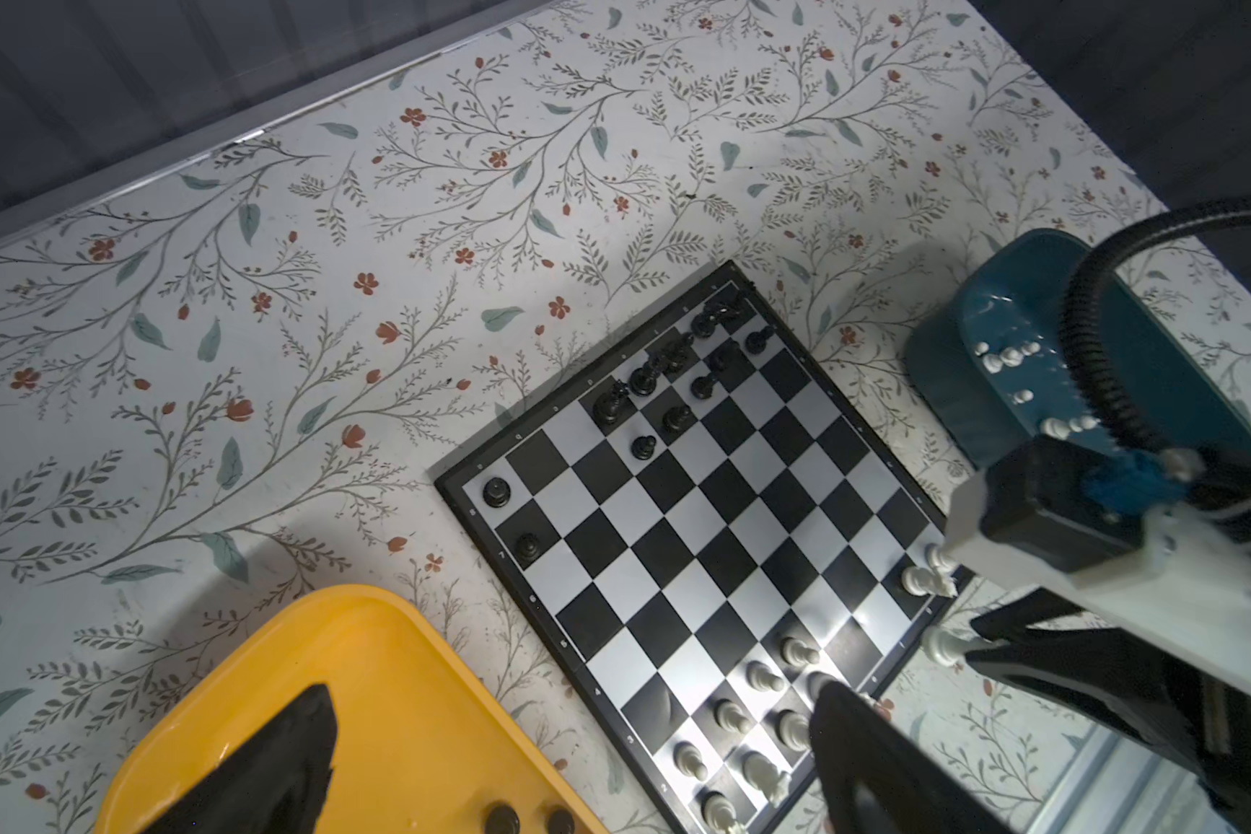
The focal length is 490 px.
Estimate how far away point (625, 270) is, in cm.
39.1
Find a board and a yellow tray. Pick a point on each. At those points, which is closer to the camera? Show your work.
Board: pixel (738, 542), depth ~ 33.2 cm
Yellow tray: pixel (435, 755), depth ~ 28.7 cm
Depths: 28.7 < 33.2
Closer to the camera: yellow tray
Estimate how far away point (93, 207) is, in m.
0.341
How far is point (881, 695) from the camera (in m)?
0.321
